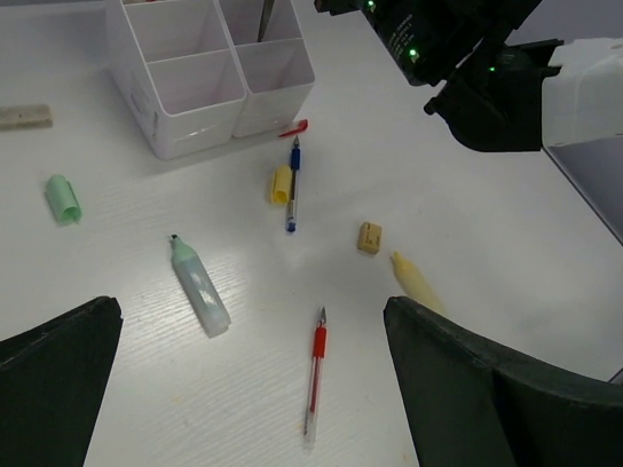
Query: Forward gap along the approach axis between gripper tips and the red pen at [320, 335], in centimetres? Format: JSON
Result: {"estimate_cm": 13.1}
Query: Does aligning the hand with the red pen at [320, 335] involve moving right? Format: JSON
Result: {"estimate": true}
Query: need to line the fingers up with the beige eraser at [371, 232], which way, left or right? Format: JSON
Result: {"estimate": "right"}
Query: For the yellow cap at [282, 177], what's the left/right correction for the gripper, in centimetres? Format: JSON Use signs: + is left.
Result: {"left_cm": -2.1}
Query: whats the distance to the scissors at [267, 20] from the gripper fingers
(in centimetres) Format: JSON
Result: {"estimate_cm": 44.6}
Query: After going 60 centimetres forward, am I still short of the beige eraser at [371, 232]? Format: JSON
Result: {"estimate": false}
